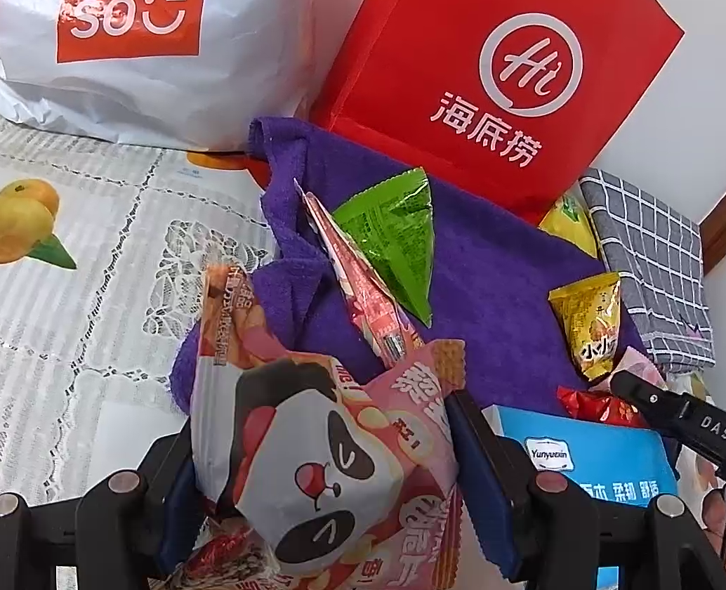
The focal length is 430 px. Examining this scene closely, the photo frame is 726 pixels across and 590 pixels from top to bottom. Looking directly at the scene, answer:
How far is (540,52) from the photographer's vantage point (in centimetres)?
25.6

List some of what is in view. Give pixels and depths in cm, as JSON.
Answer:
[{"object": "purple towel", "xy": [485, 263], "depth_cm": 34.7}, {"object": "blue tissue pack", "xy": [590, 453], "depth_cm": 17.0}, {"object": "red paper bag", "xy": [499, 38], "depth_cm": 24.9}, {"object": "green triangular packet", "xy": [394, 235], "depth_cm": 23.6}, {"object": "thin red stick packet", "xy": [373, 305], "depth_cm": 22.6}, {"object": "pink panda snack bag", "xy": [331, 467], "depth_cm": 7.6}]

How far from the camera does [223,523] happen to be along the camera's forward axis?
7.5cm

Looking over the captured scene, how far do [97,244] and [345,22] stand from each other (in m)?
0.28

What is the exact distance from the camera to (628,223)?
449 millimetres

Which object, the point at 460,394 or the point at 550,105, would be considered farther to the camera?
the point at 550,105

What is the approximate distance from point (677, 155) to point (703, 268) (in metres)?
0.26

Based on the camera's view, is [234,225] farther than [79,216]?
Yes

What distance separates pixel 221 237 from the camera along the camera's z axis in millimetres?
231

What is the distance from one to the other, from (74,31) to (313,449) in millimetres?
252

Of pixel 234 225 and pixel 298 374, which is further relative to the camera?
pixel 234 225

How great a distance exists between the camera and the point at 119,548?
0.05 meters

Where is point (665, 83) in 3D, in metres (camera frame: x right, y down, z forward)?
(0.379, -0.256, 0.390)

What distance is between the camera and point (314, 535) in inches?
2.85

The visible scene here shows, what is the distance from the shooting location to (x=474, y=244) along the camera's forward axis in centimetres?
35.4

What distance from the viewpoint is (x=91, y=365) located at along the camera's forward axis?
15.2 cm

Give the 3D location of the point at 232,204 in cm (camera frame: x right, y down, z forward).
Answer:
(-8.0, -5.6, 25.3)

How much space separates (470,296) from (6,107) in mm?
362
